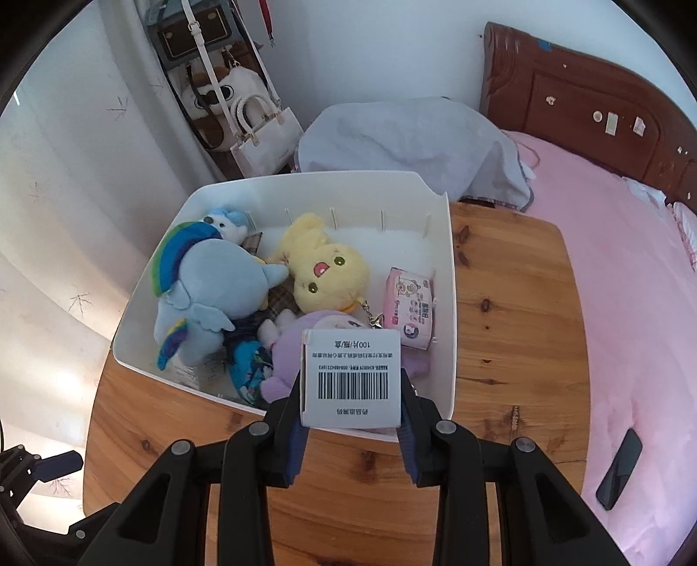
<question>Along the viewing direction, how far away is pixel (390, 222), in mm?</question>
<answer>299 millimetres.</answer>
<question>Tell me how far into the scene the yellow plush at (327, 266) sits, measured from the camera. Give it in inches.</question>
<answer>9.3 inches.</answer>
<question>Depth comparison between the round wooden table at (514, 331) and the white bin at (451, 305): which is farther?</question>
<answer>The round wooden table.</answer>
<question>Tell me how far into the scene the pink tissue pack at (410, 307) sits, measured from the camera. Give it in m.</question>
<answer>0.232 metres.</answer>
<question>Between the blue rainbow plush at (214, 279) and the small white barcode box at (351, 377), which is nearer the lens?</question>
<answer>The small white barcode box.</answer>
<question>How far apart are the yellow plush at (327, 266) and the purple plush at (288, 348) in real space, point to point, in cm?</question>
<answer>8.4 centimetres.</answer>
